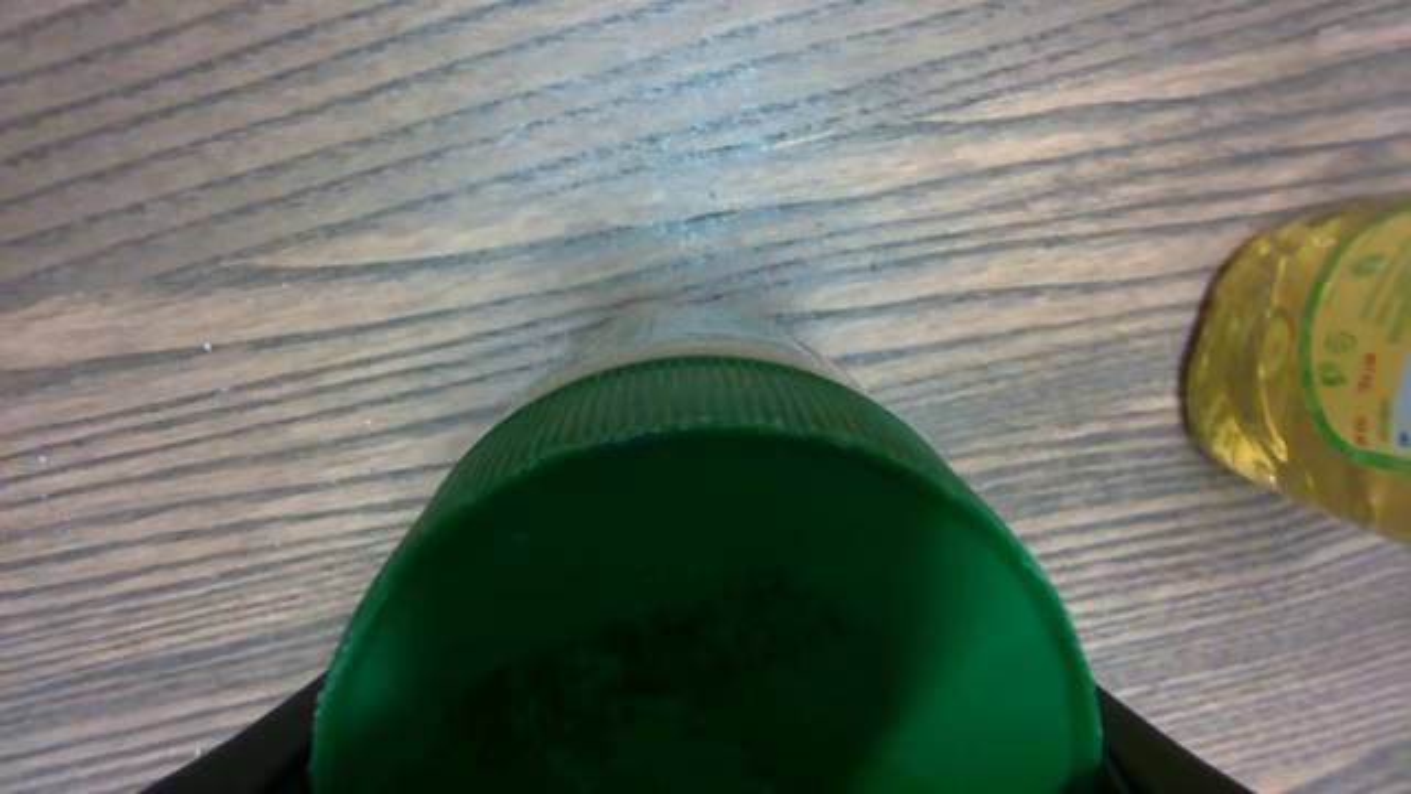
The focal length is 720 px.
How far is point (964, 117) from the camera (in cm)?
14.5
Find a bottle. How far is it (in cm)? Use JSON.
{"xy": [1301, 349], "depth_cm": 13.0}
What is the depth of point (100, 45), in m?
0.13
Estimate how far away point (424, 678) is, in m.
0.06
